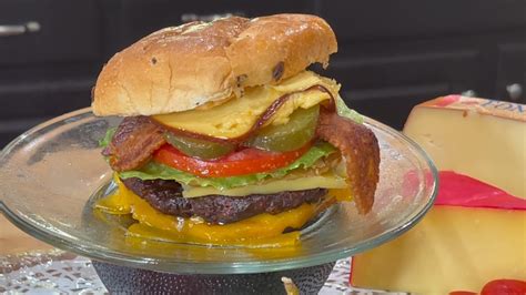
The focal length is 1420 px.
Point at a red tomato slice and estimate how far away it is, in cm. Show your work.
Pixel: (228, 162)
Endpoints: (153, 159), (310, 146)
Span in pixels = √((310 - 153)² + (159 - 146)²) = 158 px
True span ≈ 7.8 cm
Depth = focal length × true span / span in pixels = 1420 × 7.8 / 158 = 70.1 cm
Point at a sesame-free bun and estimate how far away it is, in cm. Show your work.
Pixel: (208, 63)
Endpoints: (94, 92), (332, 32)
Span in pixels = √((332 - 94)² + (92 - 32)²) = 245 px
True span ≈ 12.2 cm
Depth = focal length × true span / span in pixels = 1420 × 12.2 / 245 = 70.7 cm
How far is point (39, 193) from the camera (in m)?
0.750
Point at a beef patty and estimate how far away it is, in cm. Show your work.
Pixel: (218, 204)
Endpoints: (124, 184), (320, 200)
Span in pixels = √((320 - 124)² + (200 - 184)²) = 197 px
True span ≈ 9.8 cm
Depth = focal length × true span / span in pixels = 1420 × 9.8 / 197 = 70.6 cm
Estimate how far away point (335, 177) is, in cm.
72.4
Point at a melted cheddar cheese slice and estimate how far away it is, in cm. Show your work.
Pixel: (205, 231)
Endpoints: (97, 206), (299, 233)
Span in pixels = √((299 - 97)² + (233 - 206)²) = 204 px
True span ≈ 10.2 cm
Depth = focal length × true span / span in pixels = 1420 × 10.2 / 204 = 71.0 cm
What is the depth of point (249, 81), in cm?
69.8
